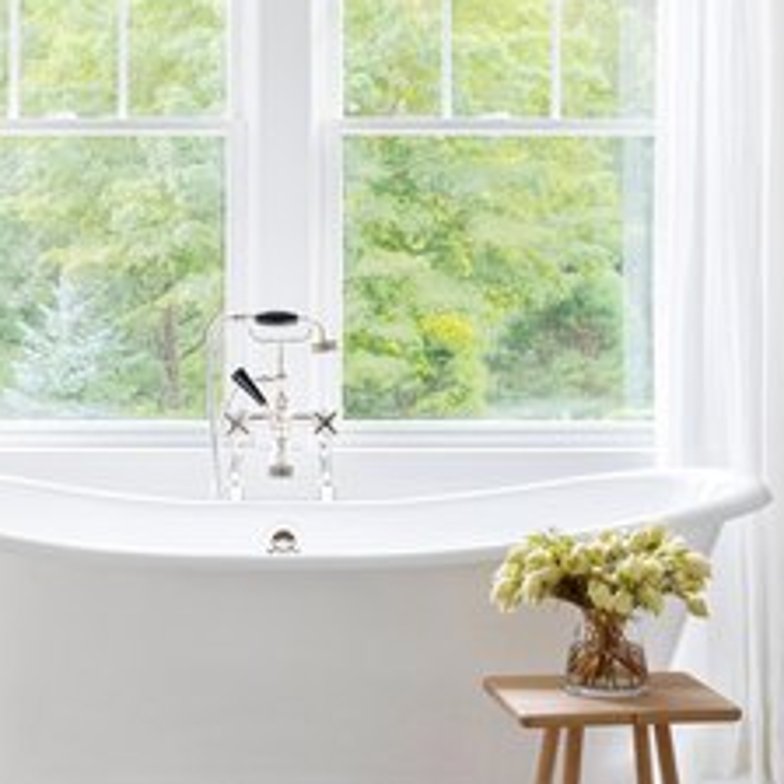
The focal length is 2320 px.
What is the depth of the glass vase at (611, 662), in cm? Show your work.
Endpoints: (564, 671), (648, 671)
Real span ≈ 13.7 cm
Apparent span = 648 - 564 = 84 px
Distance from the camera = focal length * real span / apparent span = 2320 * 13.7 / 84 = 378.4 cm
